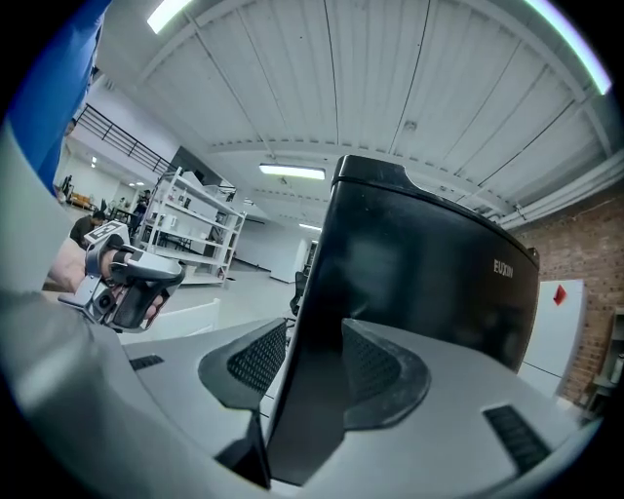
[INFO] depth reading for the point at 282,243: 5.06 meters
[INFO] Euclidean the point at 211,195–the point at 327,118: 2.63 meters
[INFO] estimated 3D distance, the point at 282,243 to the point at 243,243: 1.66 meters
[INFO] proximity winner the point at 327,118 vs the point at 211,195: the point at 327,118
[INFO] more remote of the point at 300,156 and the point at 346,134: the point at 300,156
[INFO] the point at 242,126 distance to camera: 1.83 meters
[INFO] 3D distance between the point at 242,126 and the point at 346,134: 1.67 meters
